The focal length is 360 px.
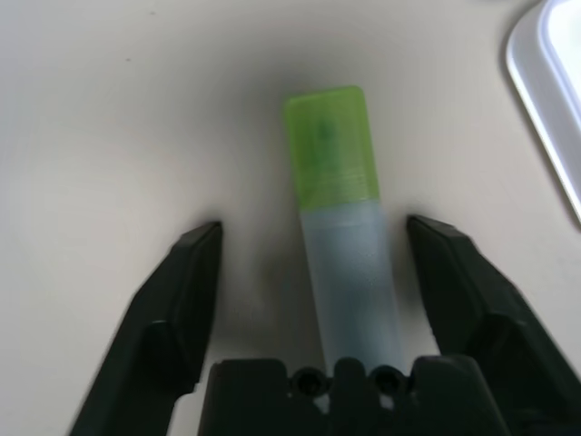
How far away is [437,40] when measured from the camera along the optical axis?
0.114 m

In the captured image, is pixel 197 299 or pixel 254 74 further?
pixel 254 74

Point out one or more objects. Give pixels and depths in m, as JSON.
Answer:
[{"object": "green-and-whitish stick", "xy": [340, 182], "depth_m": 0.109}]

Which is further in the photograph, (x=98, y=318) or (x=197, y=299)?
(x=98, y=318)

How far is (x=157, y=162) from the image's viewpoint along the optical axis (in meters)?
0.119

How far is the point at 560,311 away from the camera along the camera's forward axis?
0.386 ft

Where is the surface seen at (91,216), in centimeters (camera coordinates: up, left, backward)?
(0.1, 6.8, -12.1)

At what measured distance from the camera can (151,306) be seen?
81 mm

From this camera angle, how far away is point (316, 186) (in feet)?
0.357

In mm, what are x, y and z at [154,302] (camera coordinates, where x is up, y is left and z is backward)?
(-19, 31, -82)

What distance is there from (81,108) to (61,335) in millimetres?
79

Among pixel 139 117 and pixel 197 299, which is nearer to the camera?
pixel 197 299

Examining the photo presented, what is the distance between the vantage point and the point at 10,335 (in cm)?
12.5

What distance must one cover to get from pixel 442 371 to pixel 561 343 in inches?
3.27

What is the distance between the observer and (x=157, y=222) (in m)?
0.121

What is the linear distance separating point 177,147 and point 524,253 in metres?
0.120

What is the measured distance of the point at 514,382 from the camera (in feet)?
0.247

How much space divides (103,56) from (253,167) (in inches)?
2.44
